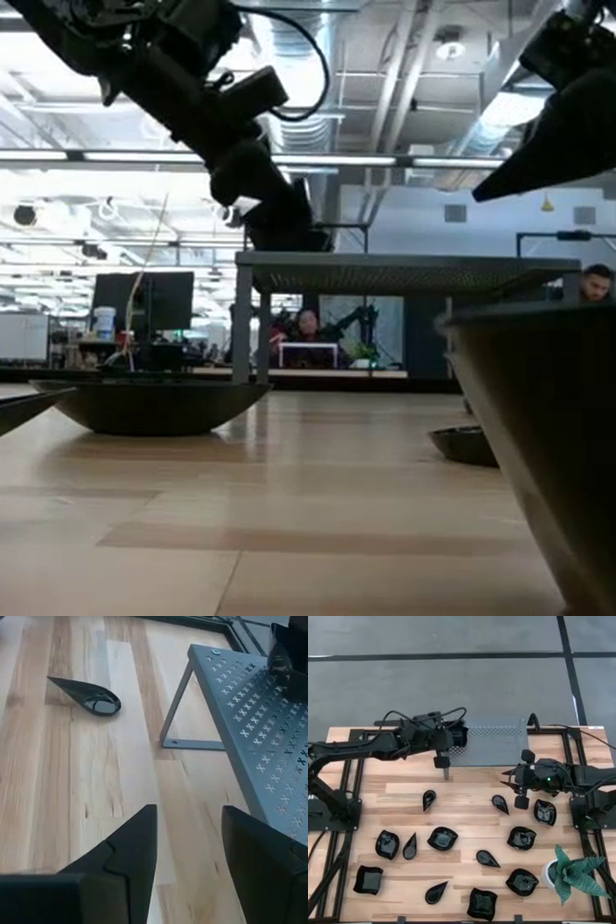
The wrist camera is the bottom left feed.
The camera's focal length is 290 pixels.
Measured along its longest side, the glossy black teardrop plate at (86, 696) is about 9.6 centimetres.
